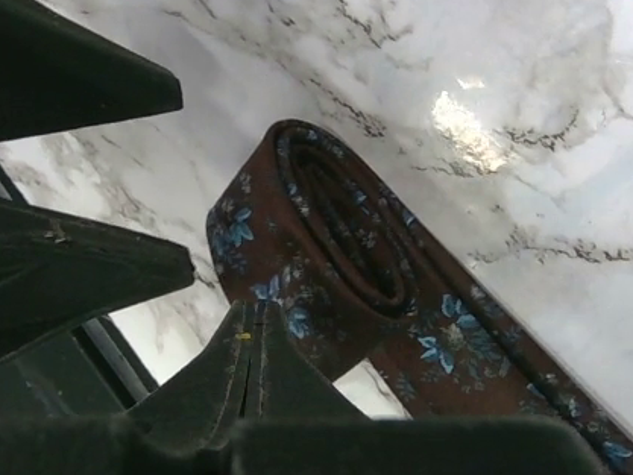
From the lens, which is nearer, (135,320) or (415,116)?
(415,116)

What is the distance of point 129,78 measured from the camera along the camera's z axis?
6.97 inches

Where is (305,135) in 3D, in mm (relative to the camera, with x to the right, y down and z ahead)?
(-4, -32, 185)

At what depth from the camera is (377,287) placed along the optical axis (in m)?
0.17

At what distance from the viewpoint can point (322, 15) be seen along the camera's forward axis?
18.7 cm

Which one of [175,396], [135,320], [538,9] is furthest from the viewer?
[135,320]

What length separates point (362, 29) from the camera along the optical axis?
181mm

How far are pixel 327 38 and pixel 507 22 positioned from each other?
0.182 feet

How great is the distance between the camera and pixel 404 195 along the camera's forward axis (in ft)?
0.62

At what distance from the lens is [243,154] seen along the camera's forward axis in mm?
218

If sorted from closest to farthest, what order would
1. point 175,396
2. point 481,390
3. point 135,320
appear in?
point 175,396, point 481,390, point 135,320

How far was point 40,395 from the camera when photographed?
1.141 ft

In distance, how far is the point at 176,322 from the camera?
0.869ft

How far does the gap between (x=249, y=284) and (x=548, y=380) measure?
9.0 centimetres

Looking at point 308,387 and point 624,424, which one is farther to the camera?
point 624,424

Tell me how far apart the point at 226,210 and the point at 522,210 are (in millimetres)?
85

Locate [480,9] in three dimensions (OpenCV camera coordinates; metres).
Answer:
(0.044, -0.061, 0.162)

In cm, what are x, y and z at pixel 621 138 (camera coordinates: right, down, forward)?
(7.6, -2.5, 15.3)

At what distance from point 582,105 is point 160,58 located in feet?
0.50

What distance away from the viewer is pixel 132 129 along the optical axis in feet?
0.81

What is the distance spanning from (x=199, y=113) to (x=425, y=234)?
0.323 feet

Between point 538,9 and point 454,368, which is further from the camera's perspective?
point 454,368

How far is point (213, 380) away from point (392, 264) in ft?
0.31
